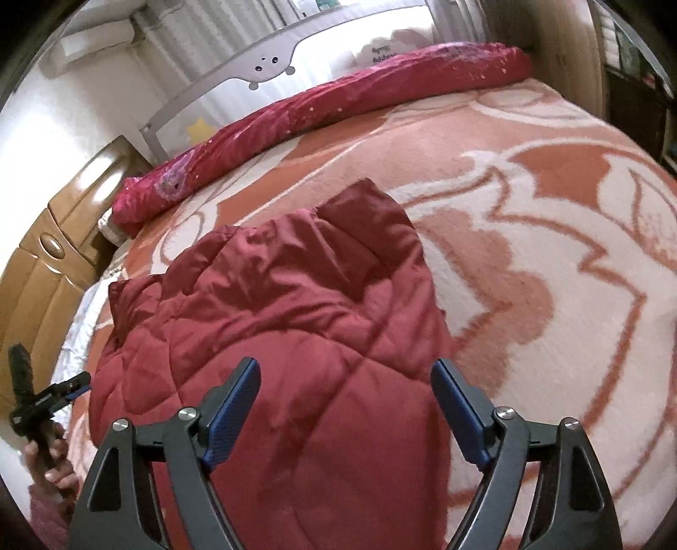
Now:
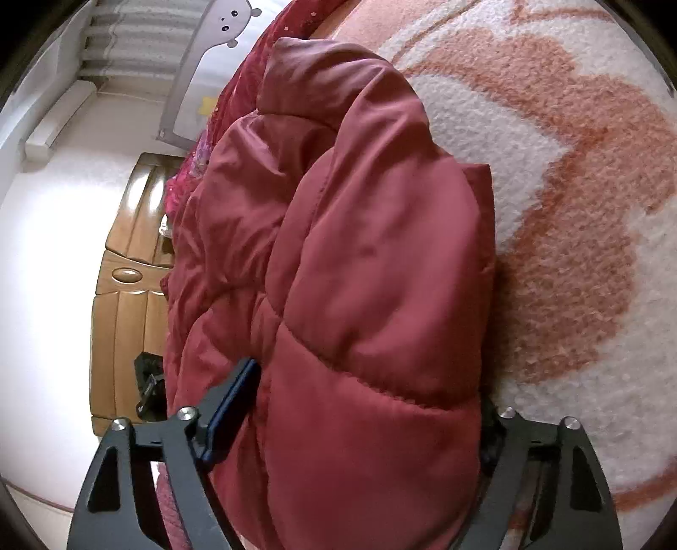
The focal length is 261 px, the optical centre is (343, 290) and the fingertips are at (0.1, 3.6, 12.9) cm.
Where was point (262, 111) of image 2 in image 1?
[334, 223]
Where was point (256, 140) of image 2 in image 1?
[321, 242]
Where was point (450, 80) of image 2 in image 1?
[434, 246]
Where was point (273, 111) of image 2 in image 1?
[345, 230]
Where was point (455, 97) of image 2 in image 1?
[433, 260]
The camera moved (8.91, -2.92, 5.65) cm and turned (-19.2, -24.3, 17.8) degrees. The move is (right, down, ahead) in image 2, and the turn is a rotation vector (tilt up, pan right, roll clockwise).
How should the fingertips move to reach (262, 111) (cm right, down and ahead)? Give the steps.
Same point in image 1: (334, 223)
Lens distortion: too large to triangulate
Estimated depth ≈ 11.6 cm
Right of the camera ≈ -4.6 cm
Down from the camera ≈ -10.0 cm
From the fingertips = (right, down, depth) - fingertips = (-4.6, -10.0, 11.6) - (0.1, 3.6, 12.9) = (-4.7, -13.6, -1.3) cm
Between the fingers? no
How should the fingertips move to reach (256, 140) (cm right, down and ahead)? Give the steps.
Same point in image 1: (321, 242)
Lens distortion: too large to triangulate
Estimated depth ≈ 11.5 cm
Right of the camera ≈ -4.6 cm
Down from the camera ≈ -7.8 cm
From the fingertips = (right, down, depth) - fingertips = (-4.6, -7.8, 11.5) - (0.1, 3.6, 12.9) = (-4.7, -11.4, -1.4) cm
Between the fingers? no
